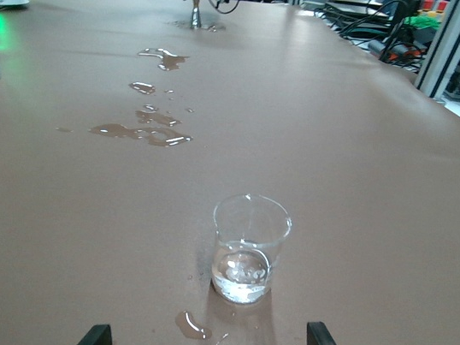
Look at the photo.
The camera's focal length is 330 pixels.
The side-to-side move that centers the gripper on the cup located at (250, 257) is 1in to the right.
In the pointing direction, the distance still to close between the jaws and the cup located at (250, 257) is 4in.
